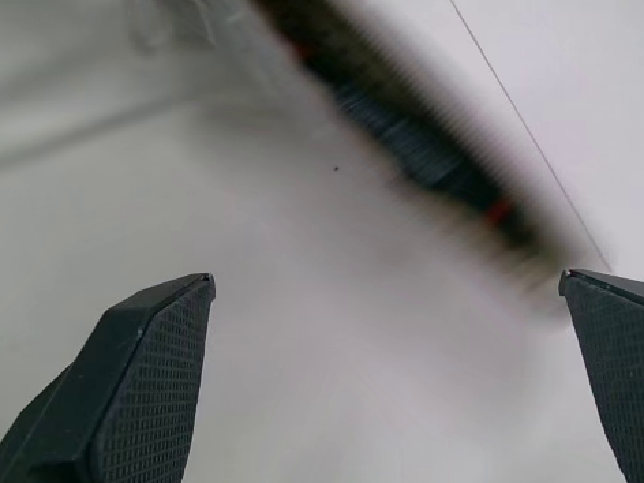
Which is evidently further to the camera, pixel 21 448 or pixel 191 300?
pixel 191 300

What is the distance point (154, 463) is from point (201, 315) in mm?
30

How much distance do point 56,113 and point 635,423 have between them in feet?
0.682

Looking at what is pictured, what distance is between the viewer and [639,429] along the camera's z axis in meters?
0.074

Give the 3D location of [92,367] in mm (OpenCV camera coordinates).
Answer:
(-29, 16, 67)

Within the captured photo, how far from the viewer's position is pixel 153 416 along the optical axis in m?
0.072

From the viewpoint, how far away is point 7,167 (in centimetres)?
19.1

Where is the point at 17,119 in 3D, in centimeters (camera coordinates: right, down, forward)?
(-11.1, -4.4, 19.9)

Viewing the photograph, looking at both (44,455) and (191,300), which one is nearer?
(44,455)

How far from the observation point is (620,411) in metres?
0.080

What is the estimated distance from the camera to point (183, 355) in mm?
86

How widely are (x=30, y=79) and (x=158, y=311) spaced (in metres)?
0.169

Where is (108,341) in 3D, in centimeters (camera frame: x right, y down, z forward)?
(-2.8, 1.3, 7.1)

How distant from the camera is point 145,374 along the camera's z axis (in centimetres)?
7.0

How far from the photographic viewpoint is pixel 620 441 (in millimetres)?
79

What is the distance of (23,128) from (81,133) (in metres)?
0.019

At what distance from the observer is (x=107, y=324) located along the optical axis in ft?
0.246

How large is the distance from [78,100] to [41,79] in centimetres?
1.5

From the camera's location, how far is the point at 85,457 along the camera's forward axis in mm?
57

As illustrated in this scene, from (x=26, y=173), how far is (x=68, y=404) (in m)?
0.155
